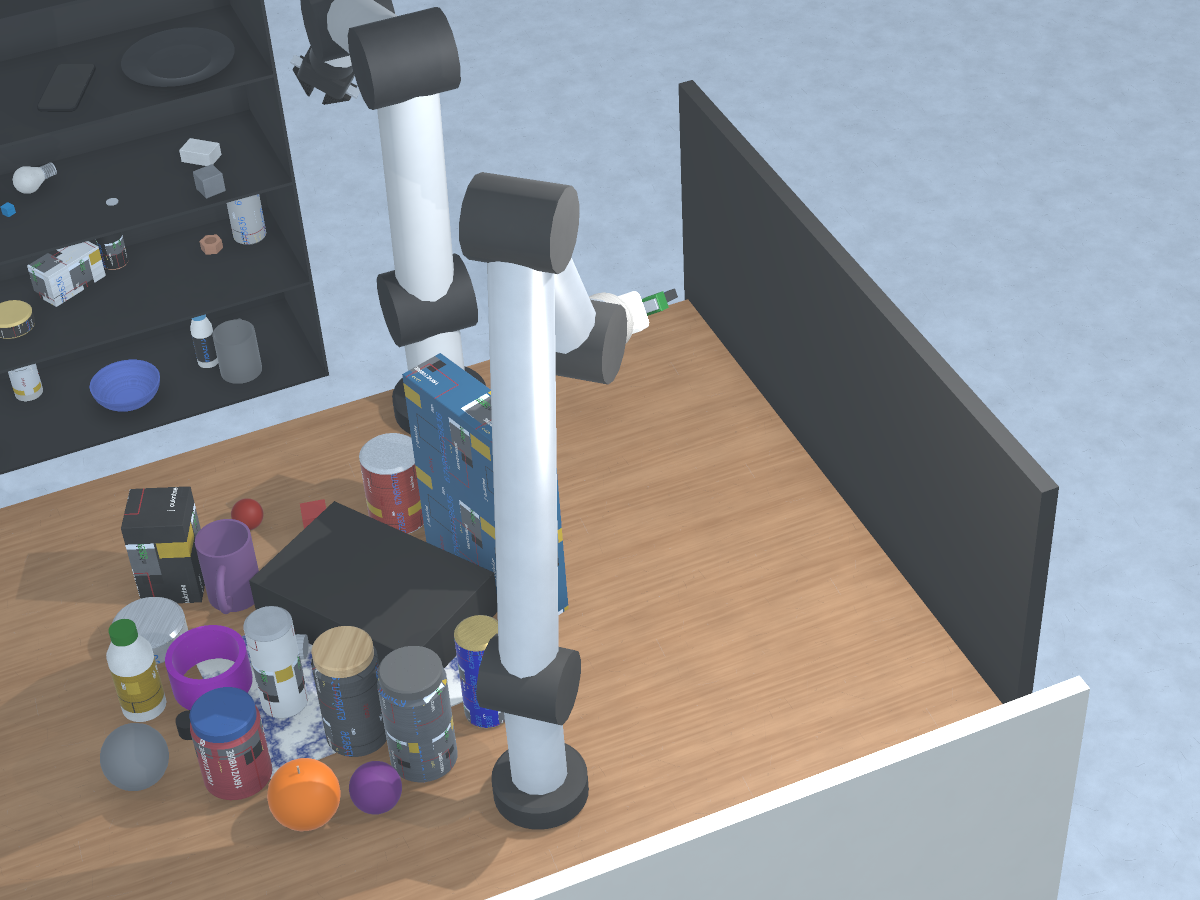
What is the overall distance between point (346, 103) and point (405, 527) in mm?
2720

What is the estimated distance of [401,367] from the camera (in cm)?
432.4

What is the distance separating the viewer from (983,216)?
4.620 m

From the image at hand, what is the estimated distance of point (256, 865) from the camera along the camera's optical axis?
221.6cm

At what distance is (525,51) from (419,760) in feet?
10.701

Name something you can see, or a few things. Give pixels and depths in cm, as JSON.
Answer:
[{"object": "box", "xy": [163, 543], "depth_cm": 244.7}, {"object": "mug", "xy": [227, 564], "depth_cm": 244.7}]

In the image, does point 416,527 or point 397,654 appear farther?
point 416,527

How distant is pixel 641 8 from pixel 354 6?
288.3 cm

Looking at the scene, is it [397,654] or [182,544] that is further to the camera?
[182,544]

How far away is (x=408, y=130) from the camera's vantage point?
2395 millimetres

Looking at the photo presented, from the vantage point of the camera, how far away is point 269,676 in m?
2.315

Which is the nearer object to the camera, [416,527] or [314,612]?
[314,612]

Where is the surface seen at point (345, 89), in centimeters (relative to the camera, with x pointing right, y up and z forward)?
(-34.5, 48.9, 285.0)

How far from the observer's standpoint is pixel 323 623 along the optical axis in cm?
240.3

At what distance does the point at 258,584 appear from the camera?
243.7 cm

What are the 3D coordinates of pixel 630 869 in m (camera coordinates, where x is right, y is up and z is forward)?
(0.030, -0.406, 2.035)

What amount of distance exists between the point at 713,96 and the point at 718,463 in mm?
2540

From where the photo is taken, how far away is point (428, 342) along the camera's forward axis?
2.635 metres
